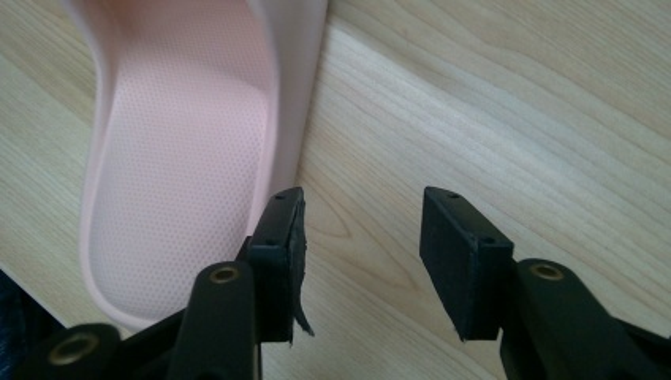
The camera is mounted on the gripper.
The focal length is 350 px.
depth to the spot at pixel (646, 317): 155 millimetres
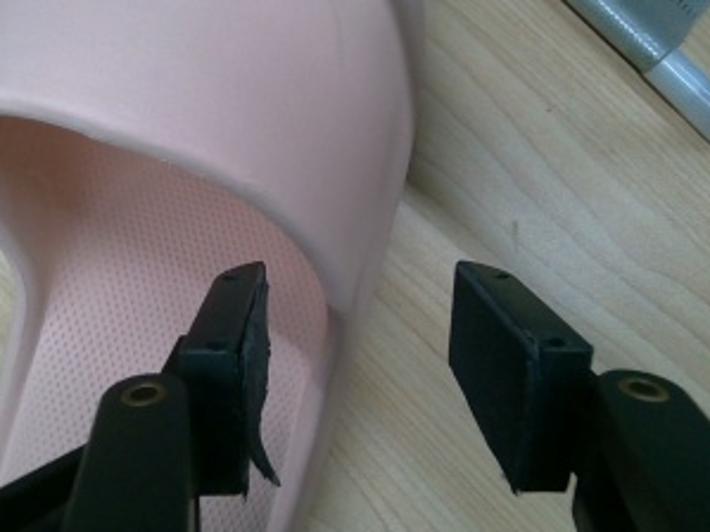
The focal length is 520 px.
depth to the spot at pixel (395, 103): 128 millimetres
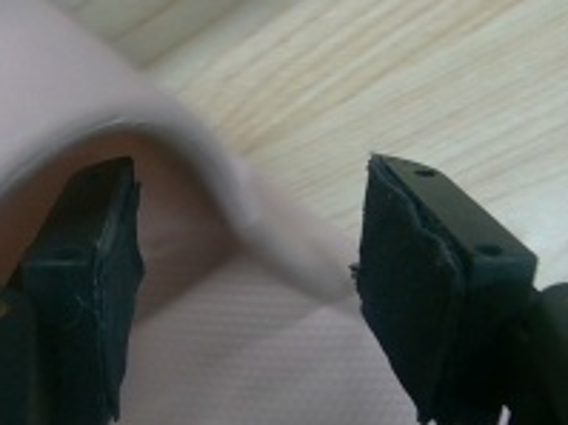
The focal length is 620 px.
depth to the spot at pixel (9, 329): 69 millimetres
